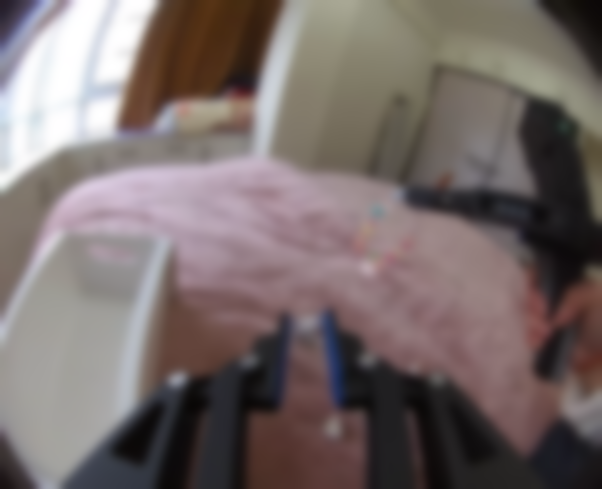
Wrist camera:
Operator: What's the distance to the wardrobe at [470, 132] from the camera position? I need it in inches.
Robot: 63.7 in
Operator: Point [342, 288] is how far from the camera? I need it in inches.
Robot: 15.0 in
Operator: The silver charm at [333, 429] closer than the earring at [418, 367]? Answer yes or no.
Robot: yes
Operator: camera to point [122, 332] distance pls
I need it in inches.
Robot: 8.3 in
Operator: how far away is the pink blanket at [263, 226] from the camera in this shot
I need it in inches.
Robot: 19.0 in
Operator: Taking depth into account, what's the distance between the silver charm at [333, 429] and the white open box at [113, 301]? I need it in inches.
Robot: 12.8 in
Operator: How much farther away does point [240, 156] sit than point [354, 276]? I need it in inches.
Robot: 45.6 in
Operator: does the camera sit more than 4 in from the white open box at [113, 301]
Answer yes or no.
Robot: yes
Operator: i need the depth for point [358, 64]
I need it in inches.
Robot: 51.9 in
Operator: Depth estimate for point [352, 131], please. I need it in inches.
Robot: 67.4 in
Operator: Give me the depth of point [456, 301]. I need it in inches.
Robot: 14.6 in
